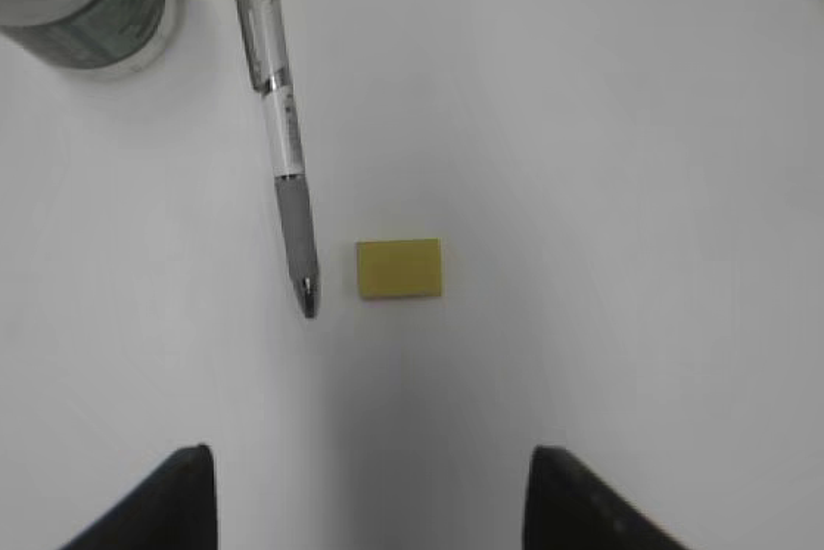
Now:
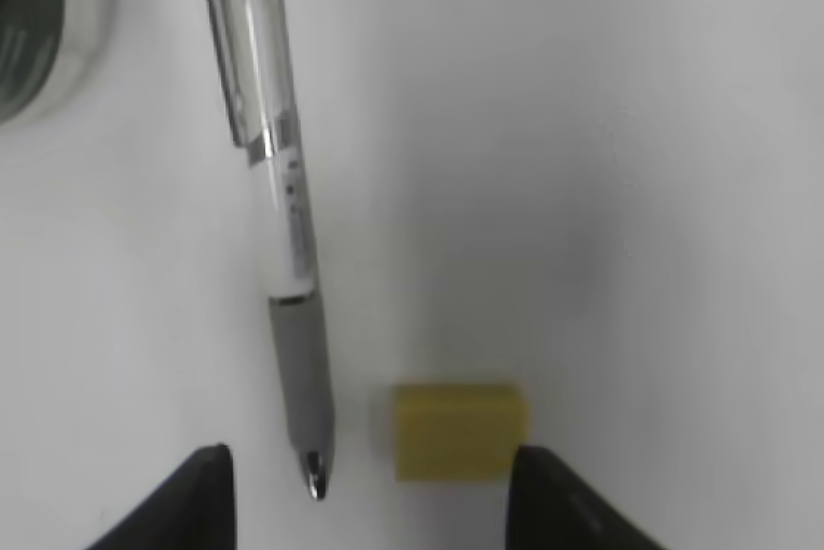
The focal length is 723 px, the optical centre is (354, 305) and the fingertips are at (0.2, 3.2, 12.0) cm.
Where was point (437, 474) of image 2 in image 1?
[389, 291]
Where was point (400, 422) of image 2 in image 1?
[363, 262]
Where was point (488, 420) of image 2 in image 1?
[420, 254]
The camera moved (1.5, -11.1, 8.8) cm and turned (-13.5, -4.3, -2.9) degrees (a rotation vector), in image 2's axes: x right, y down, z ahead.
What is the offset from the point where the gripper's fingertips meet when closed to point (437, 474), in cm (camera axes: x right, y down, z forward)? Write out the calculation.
In image 1: (389, 291)
Lens distortion: small
Corrected for the turn = (389, 291) rotated by (13.5, 4.3, 2.9) degrees = (451, 119)
Disparity in y = 119 - 474 = -355 px
Pixels from centre = 119 - 305 = -186 px
Depth = (focal length · move down - pixels from centre · move ahead) / disparity = (723 · (-11.1) - (-186) · 8.8) / (-355) = (-8025.3 - (-1636.8)) / (-355) = -6388.5 / (-355) = 18.0 cm
Right of the camera = (x - centre x) · depth / focal length = (437 - 354) · 18.0 / 723 = 2.1 cm
Down from the camera = (y - centre y) · depth / focal length = (474 - 305) · 18.0 / 723 = 4.2 cm
From the fingertips = (right, down, depth) - fingertips = (2.1, 4.2, 18.0) - (0.2, 3.2, 12.0) = (1.9, 1.0, 6.0) cm
Would closing now pinch that exact spot? no
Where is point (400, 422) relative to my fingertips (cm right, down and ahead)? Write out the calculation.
In image 1: (363, 262)
Lens distortion: small
Corrected for the turn = (363, 262) rotated by (13.5, 4.3, 2.9) degrees = (426, 87)
Disparity in y = 87 - 422 = -335 px
Pixels from centre = 87 - 305 = -218 px
Depth = (focal length · move down - pixels from centre · move ahead) / disparity = (723 · (-11.1) - (-218) · 8.8) / (-335) = (-8025.3 - (-1918.4)) / (-335) = -6106.9 / (-335) = 18.2 cm
Right of the camera = (x - centre x) · depth / focal length = (400 - 354) · 18.2 / 723 = 1.2 cm
Down from the camera = (y - centre y) · depth / focal length = (422 - 305) · 18.2 / 723 = 2.9 cm
From the fingertips = (right, down, depth) - fingertips = (1.2, 2.9, 18.2) - (0.2, 3.2, 12.0) = (1.0, -0.3, 6.2) cm
Would closing now pinch that exact spot? no
